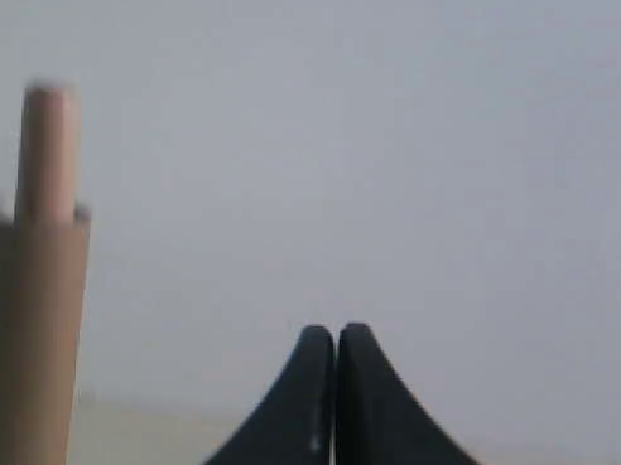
Q1. Could you estimate how far the surface at column 574, row 203 is from the camera?
A1. 0.583 m

Q2. Could you estimate how far the surface at column 202, row 139 is from the camera?
A2. 0.579 m

Q3. Could you estimate how far the surface at column 114, row 233 is from the camera?
A3. 0.599 m

Q4. Could you estimate how far the surface at column 284, row 130 is from the camera?
A4. 0.576 m

Q5. Could you estimate how far the surface at column 369, row 80 is from the camera?
A5. 0.565 m

Q6. Could you estimate how far the surface at column 325, row 384 is from the camera?
A6. 0.096 m

